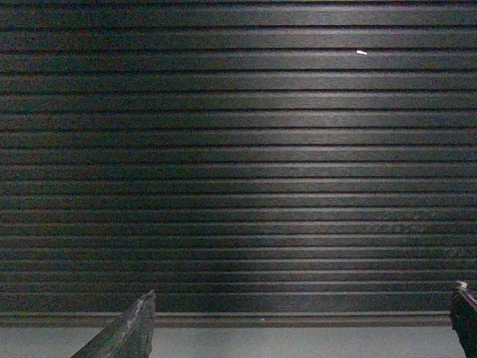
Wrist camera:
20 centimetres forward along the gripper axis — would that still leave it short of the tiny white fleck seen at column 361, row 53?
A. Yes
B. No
A. Yes
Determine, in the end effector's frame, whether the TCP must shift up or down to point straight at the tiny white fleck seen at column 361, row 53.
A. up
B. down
A. up
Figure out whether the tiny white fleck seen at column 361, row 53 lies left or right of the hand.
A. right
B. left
A. right
